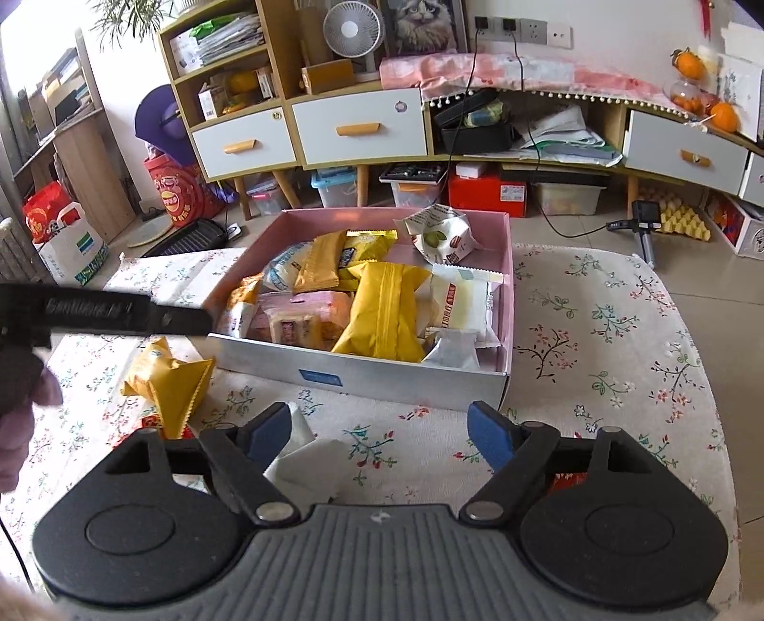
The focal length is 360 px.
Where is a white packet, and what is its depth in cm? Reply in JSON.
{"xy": [439, 229], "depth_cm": 30.3}
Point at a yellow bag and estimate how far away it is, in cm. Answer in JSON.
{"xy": [380, 328], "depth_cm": 23.9}
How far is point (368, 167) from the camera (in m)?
0.984
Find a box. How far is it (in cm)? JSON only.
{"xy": [486, 192], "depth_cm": 91.8}
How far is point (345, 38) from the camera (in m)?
0.757
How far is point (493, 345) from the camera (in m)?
0.247
